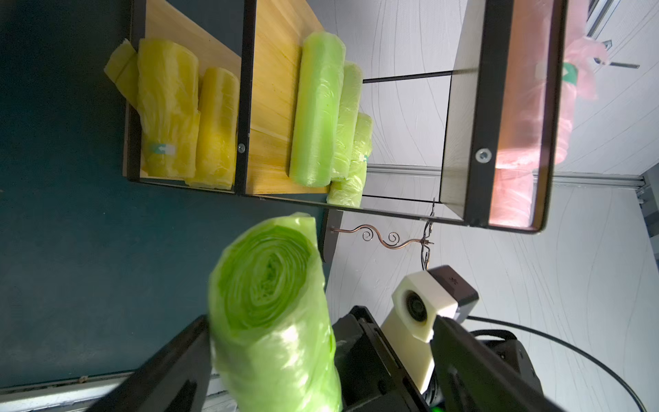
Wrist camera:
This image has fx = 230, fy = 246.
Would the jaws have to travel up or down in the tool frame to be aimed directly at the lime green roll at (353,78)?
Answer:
up
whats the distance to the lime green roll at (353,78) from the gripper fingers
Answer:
10.2 inches
